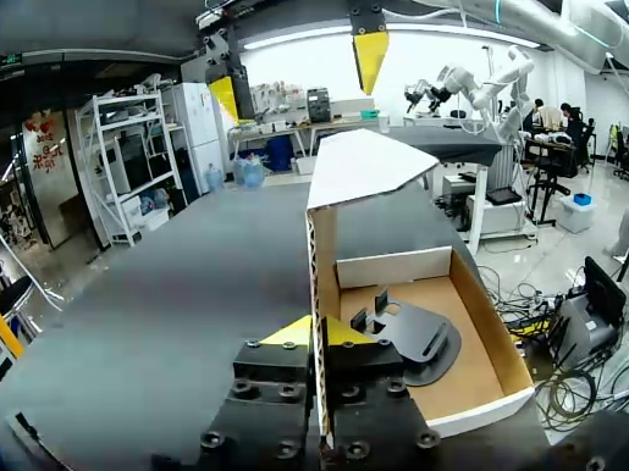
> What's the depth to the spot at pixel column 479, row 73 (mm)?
Roughly 3501 mm.
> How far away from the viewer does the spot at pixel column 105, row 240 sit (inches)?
Depth: 101.7 in.
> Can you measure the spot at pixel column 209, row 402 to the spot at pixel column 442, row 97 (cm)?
~159.0 cm
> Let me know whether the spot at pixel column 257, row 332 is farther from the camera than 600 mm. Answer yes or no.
no
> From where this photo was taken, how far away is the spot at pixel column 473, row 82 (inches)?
Close to 40.1 in.
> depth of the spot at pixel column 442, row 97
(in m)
Maybe 1.177 m.
